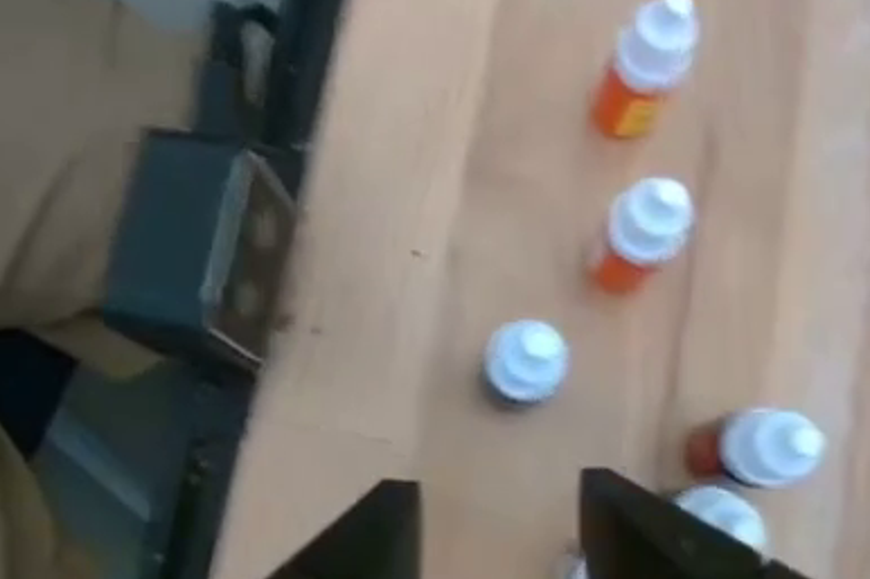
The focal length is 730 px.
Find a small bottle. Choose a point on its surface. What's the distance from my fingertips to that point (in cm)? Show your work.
Where the fingertips would meet: at (502, 496), depth ≈ 10.9 cm
Small bottle: at (650, 64), depth ≈ 18.1 cm
Forward = object depth - fingertip depth = 18.1 - 10.9 = 7.2 cm
Right of the fingertips ≈ 4.4 cm
Down from the fingertips ≈ -9.5 cm
Straight-line distance = √(forward² + right² + down²) = √(7.2² + 4.4² + (-9.5)²) = 12.7 cm
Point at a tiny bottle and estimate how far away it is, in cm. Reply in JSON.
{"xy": [726, 501], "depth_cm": 16.0}
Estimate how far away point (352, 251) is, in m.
0.206
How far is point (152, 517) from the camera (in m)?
0.196
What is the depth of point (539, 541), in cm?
19.3
